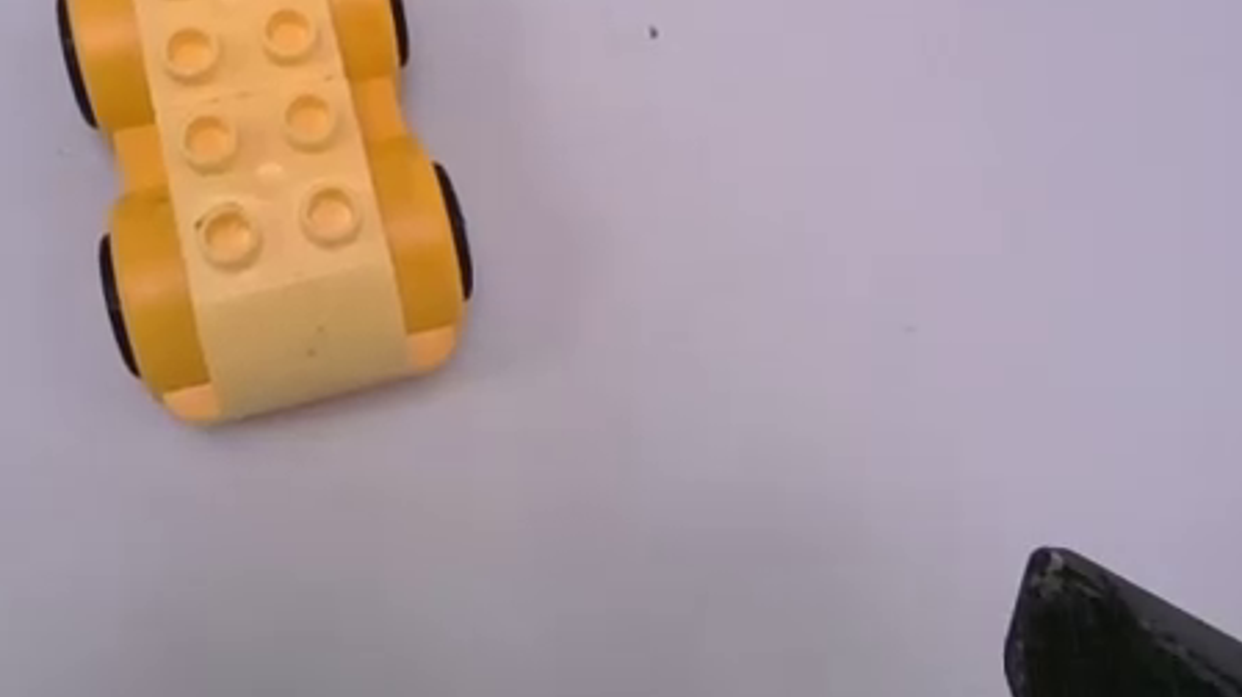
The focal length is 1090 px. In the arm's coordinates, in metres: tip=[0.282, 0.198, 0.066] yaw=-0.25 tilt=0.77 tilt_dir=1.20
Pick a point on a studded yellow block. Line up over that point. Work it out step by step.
Studded yellow block: pixel (286, 264)
Where the gripper would land: (420, 598)
Error right in the image: about -0.023 m
Error up in the image: about 0.050 m
Image right, in the arm's axes = (cos(yaw), sin(yaw)) = (cos(-0.25), sin(-0.25)) = (0.969, -0.247)
Image up, in the arm's axes = (-sin(yaw), cos(yaw)) = (0.247, 0.969)
Move = error right * image right + error up * image up = -0.023 * (0.969, -0.247) + 0.050 * (0.247, 0.969) = (-0.010, 0.054) m
Target = tip + move = (0.282, 0.198) + (-0.010, 0.054) = (0.272, 0.252) m
Length of the move = sqrt((-0.010)^2 + 0.054^2) = 0.055 m
Already lined up (within 0.02 m)? 0.055 >= 0.02, so no
